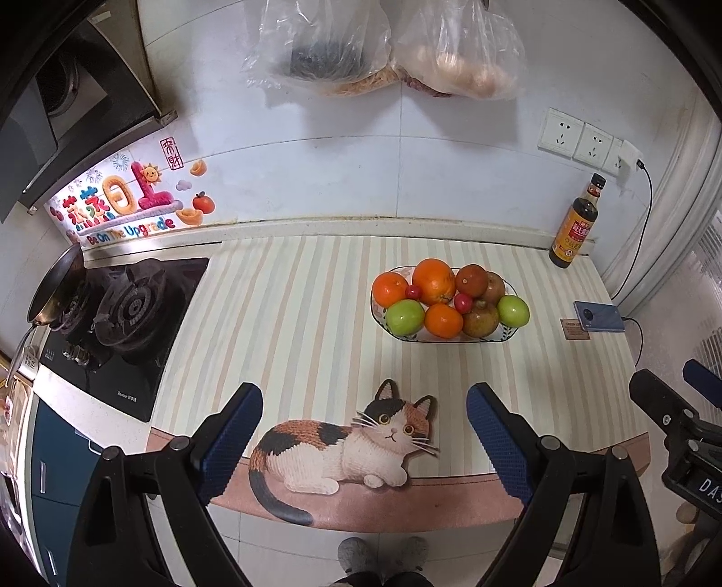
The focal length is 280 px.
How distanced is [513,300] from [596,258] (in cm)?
45.7

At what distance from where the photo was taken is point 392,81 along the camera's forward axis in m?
0.305

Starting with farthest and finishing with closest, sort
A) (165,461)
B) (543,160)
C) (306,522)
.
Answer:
(543,160), (306,522), (165,461)

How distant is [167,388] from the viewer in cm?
40.5

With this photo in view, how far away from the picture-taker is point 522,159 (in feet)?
1.342

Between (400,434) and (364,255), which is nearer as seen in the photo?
(400,434)

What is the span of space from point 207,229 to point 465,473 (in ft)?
2.411

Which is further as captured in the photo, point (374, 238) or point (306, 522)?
point (374, 238)

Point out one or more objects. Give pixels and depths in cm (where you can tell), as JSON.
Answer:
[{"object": "pan", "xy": [56, 289]}, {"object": "cat-shaped mat", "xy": [347, 446], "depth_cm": 35.9}, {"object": "oval fruit bowl", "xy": [451, 339], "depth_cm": 44.3}, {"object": "gas stove", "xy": [121, 316]}]

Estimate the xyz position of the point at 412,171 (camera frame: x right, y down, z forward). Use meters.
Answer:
(0.092, -0.256, 0.472)

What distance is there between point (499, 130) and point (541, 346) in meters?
0.398

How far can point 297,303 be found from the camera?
1.653 feet

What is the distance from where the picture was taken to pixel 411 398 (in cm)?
39.7

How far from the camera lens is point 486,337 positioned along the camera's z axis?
0.430 meters

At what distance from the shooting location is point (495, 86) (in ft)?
0.789

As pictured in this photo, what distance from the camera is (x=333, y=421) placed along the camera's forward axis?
1.249ft

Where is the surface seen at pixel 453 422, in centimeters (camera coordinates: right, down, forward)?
(13.4, 17.0, 37.2)

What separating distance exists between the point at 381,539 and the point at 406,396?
87.6 cm
